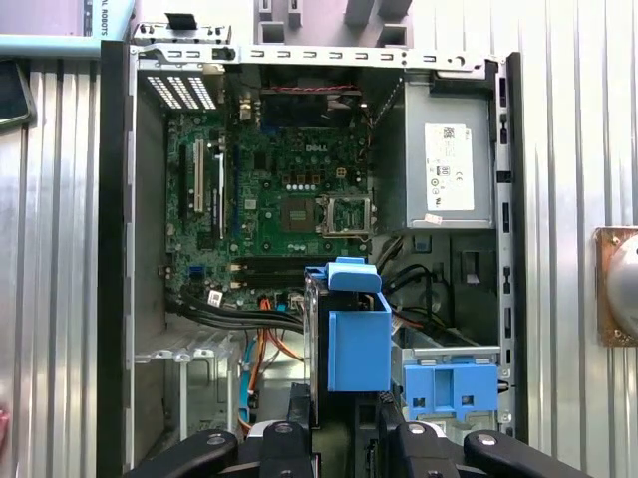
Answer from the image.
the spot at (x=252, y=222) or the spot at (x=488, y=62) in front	The spot at (x=488, y=62)
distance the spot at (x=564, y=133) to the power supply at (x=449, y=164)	0.286 meters
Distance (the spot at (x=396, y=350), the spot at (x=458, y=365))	0.054 meters
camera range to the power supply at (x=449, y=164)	0.352 meters
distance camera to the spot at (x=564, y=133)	0.524 meters
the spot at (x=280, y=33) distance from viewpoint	0.476 meters
